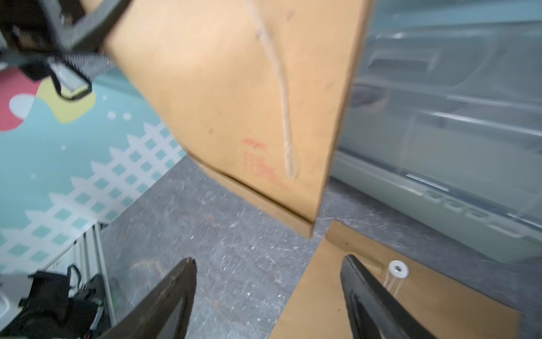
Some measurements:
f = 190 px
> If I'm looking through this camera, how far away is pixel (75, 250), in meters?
0.574 meters.
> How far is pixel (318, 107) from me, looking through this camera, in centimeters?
11.8 centimeters.
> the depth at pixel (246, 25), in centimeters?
11.4 centimeters.
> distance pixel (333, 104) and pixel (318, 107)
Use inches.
0.4 inches.
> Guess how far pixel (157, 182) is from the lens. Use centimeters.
65.8 centimeters.
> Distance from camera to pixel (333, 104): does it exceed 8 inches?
Nope.
